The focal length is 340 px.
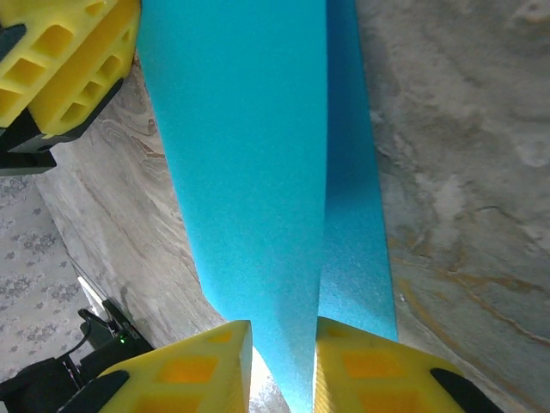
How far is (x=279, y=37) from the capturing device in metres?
0.079

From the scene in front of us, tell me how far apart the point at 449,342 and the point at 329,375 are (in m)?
0.039

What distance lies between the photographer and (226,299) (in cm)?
16.2

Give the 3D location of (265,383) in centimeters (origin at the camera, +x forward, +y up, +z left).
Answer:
(18.2, -9.6, 0.6)

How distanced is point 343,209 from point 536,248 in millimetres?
41

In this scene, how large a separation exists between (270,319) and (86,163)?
0.211m

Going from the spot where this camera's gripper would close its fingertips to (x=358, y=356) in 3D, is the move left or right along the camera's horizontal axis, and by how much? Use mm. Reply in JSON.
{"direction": "right", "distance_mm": 16}

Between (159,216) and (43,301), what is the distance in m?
0.601

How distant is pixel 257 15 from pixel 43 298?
734 mm

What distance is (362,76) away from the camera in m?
0.070

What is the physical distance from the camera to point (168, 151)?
0.469 ft

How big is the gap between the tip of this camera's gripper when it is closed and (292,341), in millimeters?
43

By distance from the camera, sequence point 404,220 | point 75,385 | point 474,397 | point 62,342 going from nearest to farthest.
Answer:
1. point 474,397
2. point 404,220
3. point 75,385
4. point 62,342

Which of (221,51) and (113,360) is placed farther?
(113,360)

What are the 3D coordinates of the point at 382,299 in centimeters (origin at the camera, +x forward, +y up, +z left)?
(9.2, -2.6, -2.9)

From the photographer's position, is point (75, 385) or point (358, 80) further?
point (75, 385)

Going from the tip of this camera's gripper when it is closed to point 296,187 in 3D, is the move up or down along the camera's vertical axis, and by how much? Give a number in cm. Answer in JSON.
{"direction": "up", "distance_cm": 4.1}

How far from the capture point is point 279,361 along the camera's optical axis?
150 mm

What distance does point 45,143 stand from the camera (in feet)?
0.443

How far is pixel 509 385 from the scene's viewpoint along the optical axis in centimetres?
7.6

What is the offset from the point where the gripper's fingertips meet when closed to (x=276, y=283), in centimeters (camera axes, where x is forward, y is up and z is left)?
(2.9, 0.7, 0.1)

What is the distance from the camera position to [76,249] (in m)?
0.514

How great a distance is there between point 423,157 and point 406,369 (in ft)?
0.137

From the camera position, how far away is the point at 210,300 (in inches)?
6.96

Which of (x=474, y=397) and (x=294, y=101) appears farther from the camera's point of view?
(x=294, y=101)

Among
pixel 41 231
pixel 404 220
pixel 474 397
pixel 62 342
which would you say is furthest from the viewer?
pixel 62 342

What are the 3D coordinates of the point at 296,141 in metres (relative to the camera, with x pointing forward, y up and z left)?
(0.089, 0.017, -0.005)
